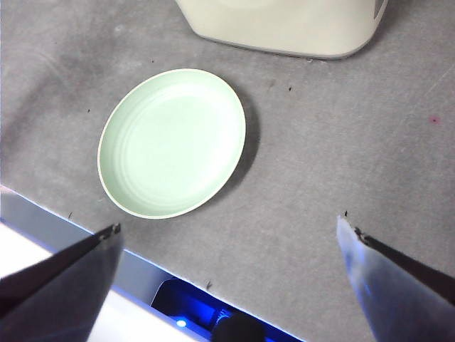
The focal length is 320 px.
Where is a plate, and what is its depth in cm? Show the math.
Pixel: (173, 139)
Opposite edges: (113, 201), (229, 85)
Size in pixels = sqrt((229 - 113)**2 + (201 - 85)**2) = 164 px
Real size ~ 19.5 cm
Depth = focal length * real size / size in pixels = 320 * 19.5 / 164 = 38.0 cm
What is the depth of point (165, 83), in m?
0.426
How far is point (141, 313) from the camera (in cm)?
35.6
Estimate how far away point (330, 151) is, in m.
0.350
